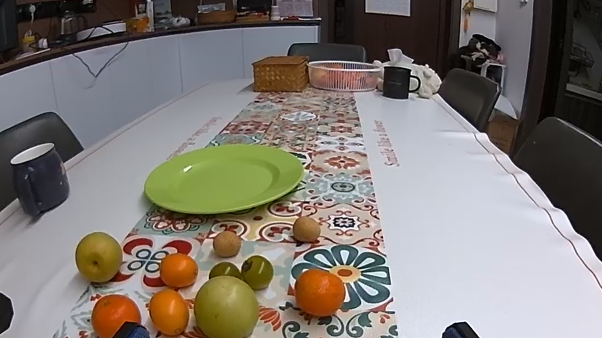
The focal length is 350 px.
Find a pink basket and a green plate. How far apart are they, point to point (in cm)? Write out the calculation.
Pink basket: at (326, 74), depth ≈ 106.2 cm
Green plate: at (226, 179), depth ≈ 48.9 cm
Difference across the image ≈ 45.9 cm
Depth difference = 106.2 - 48.9 = 57.3 cm
Distance = sqrt(difference across the image^2 + depth difference^2) = sqrt(45.9^2 + 57.3^2) = 73.4 cm
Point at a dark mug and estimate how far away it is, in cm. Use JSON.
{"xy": [39, 174], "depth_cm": 40.2}
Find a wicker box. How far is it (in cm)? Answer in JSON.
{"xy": [273, 74], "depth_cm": 103.4}
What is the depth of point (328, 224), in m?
0.399
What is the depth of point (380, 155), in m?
0.582
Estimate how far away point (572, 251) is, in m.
0.341
